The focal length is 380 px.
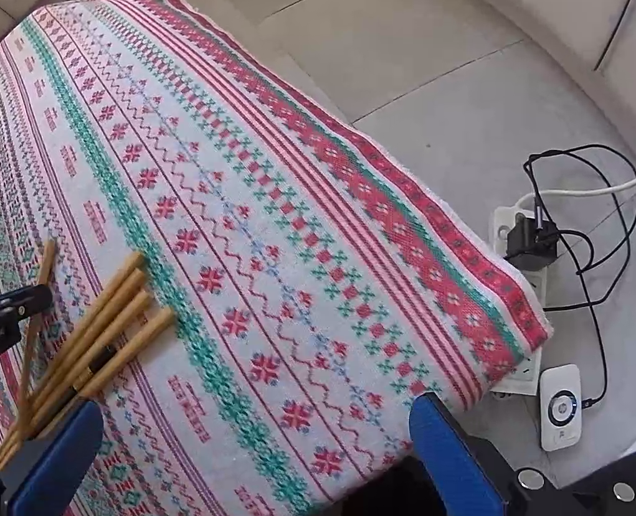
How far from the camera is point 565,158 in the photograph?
1.462ft

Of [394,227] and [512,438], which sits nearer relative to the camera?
[394,227]

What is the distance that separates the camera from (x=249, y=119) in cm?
22.4

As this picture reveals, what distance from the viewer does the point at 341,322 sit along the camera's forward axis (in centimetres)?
18.5

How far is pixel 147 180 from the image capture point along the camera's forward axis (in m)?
0.23

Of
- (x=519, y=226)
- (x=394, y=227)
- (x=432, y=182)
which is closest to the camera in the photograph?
(x=394, y=227)

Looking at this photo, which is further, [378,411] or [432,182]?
[432,182]

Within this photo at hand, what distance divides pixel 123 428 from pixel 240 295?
0.359 ft

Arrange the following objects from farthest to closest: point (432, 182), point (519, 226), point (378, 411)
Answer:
point (432, 182) > point (519, 226) > point (378, 411)

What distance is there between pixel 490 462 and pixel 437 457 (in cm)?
2.0

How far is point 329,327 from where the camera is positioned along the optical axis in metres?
0.19

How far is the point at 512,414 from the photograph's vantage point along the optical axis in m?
0.38

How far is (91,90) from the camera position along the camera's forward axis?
0.880ft

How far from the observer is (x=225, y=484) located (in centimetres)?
17.4

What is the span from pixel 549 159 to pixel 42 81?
2.041ft

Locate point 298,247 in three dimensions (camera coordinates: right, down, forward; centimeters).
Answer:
(-1.0, -0.5, 19.8)

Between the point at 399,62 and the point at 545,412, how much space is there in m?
0.51

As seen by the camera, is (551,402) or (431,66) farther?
(431,66)

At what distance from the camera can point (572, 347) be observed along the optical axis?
382 mm

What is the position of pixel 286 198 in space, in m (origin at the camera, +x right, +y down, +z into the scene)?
(-0.016, -0.032, 0.206)

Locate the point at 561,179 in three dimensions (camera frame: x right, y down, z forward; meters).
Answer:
(0.335, -0.112, 0.440)

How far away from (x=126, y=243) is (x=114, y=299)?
0.04 m

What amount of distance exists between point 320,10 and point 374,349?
0.63 metres
